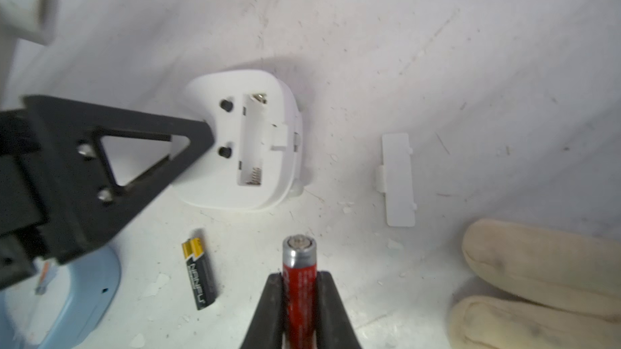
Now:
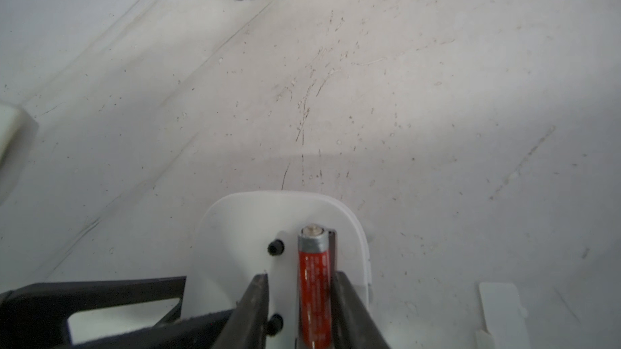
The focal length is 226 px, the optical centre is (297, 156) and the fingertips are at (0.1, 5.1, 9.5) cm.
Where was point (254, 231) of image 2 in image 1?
[213, 99]
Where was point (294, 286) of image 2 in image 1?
[239, 130]
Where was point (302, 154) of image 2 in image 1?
[261, 57]
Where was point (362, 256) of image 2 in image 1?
[288, 111]
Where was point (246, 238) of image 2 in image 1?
[208, 104]
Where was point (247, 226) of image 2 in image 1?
[211, 93]
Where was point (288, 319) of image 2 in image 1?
[235, 150]
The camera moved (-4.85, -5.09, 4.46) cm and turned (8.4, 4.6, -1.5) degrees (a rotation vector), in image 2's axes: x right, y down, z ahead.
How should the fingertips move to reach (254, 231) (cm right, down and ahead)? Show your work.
In image 1: (213, 99)
Lens distortion: small, but non-square pixels can throw off triangulation
Depth by eye ~ 11.2 cm
Right of the camera ~ -2.1 cm
Down from the camera ~ 3.4 cm
Offset = (right, down, depth) - fingertips = (-2.1, 3.4, 11.2) - (0.1, 5.1, 9.5) = (-2.2, -1.7, 1.7) cm
Would closing now pinch that exact spot? no
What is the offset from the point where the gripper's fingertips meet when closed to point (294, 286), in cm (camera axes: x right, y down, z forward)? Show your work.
In image 1: (239, 130)
Lens distortion: small, but non-square pixels can throw off triangulation
Depth by eye ~ 10.1 cm
Right of the camera ~ -0.1 cm
Down from the camera ~ 5.4 cm
Offset = (right, down, depth) - fingertips = (-0.1, 5.4, 10.1) - (0.1, 5.1, 9.5) = (-0.2, 0.3, 0.6) cm
Would closing now pinch that exact spot? yes
